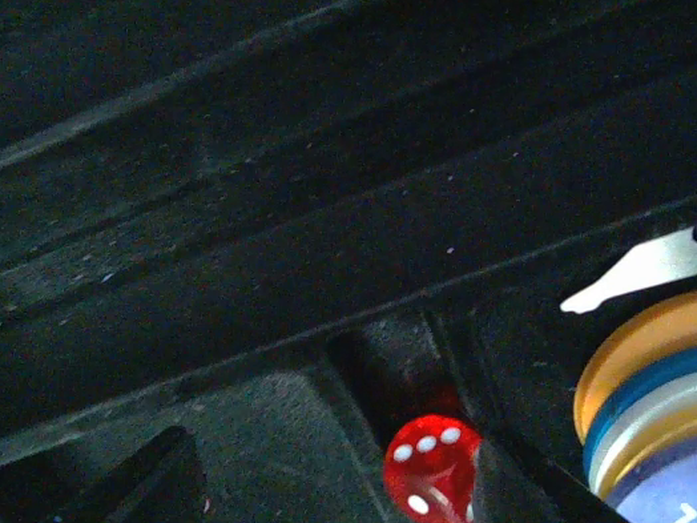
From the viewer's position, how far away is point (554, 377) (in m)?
0.11

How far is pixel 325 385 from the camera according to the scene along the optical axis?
0.298ft

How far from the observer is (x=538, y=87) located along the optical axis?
90mm

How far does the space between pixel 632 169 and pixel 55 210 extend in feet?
0.32

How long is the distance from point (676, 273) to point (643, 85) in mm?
38

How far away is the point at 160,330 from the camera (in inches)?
3.67

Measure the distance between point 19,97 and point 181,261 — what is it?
0.04 m

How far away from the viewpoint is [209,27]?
8.0cm

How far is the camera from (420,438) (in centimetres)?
10.2

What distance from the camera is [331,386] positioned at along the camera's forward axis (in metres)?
0.09

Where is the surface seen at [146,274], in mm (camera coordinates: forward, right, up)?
(98, -39, -3)

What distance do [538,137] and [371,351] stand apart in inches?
2.04

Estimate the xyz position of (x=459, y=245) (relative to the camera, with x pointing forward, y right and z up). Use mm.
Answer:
(86, 18, 3)

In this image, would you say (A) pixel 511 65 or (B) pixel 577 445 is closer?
(A) pixel 511 65

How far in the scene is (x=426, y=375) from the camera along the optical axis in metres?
0.11

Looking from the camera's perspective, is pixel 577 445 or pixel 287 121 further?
pixel 577 445

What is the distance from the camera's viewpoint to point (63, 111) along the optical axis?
0.273 feet

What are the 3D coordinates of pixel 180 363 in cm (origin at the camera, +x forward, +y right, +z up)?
(8.9, -2.9, -1.8)

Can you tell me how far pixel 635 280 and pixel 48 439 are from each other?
0.378ft

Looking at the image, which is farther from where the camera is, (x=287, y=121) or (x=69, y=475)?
(x=69, y=475)

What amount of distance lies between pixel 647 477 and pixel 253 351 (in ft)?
0.25
